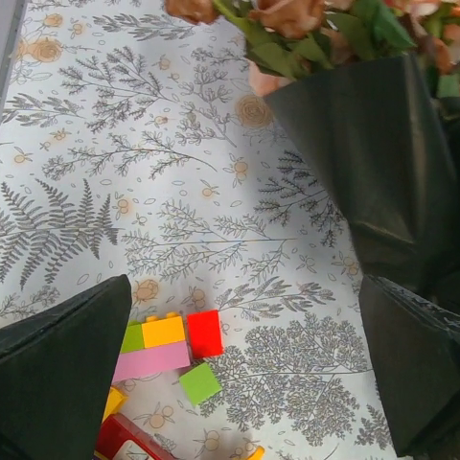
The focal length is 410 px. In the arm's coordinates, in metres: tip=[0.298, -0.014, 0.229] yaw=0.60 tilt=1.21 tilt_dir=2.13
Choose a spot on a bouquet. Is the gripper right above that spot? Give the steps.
Bouquet: pixel (362, 66)
Spot straight below the gripper: (219, 337)
Offset right in the image: about 0.062 m
Offset up in the image: about 0.123 m
Image right, in the arm's axes = (cos(yaw), sin(yaw)) = (cos(0.60), sin(0.60)) = (0.825, 0.565)
Image up, in the arm's axes = (-sin(yaw), cos(yaw)) = (-0.565, 0.825)
Move = offset right * image right + offset up * image up = 0.062 * (0.825, 0.565) + 0.123 * (-0.565, 0.825) = (-0.018, 0.137) m
Goal = tip + move = (0.298, -0.014) + (-0.018, 0.137) = (0.280, 0.123) m
Distance to move = sqrt((-0.018)^2 + 0.137^2) = 0.138 m
Lined up (within 0.02 m)? 0.138 >= 0.02, so no
